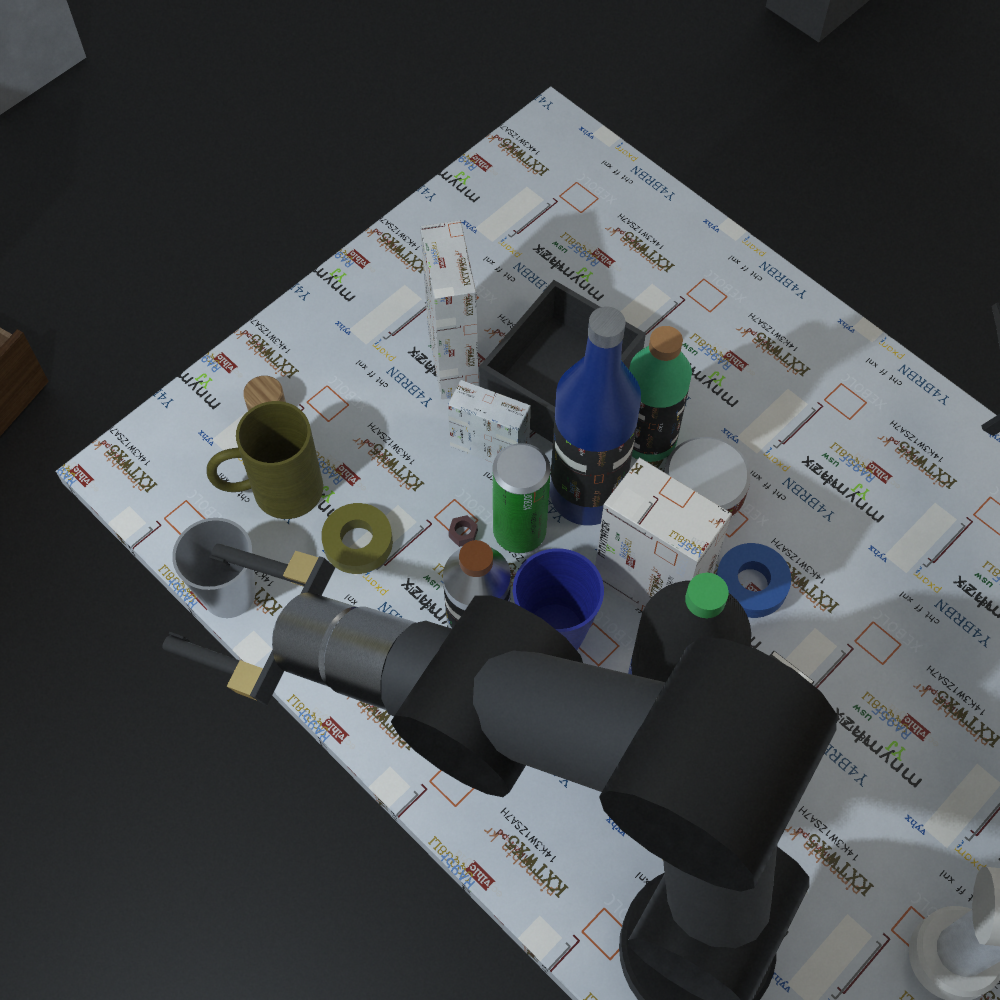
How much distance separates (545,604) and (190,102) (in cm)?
163.7

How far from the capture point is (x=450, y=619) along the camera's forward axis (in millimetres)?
1354

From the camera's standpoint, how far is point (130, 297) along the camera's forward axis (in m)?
2.46

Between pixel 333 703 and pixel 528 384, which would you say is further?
pixel 528 384

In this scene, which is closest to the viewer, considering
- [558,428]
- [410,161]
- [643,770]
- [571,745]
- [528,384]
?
[643,770]

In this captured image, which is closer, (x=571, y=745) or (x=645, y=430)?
(x=571, y=745)

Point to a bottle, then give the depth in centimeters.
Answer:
(594,423), 126.6 centimeters

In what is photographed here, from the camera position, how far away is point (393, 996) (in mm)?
1937

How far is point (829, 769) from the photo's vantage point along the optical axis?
4.338 feet

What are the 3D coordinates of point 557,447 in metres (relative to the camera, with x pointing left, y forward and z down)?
(-0.053, 1.341, -0.049)

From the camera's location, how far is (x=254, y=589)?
1.39m

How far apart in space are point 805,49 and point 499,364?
1539 mm

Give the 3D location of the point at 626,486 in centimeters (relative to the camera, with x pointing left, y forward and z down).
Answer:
(-11.1, 127.2, -1.2)

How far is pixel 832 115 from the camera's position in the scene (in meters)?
2.65

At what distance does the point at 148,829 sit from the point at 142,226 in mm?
1071

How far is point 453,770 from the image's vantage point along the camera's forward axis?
3.474 feet

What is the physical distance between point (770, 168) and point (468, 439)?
1362mm

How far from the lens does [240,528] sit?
4.368 feet
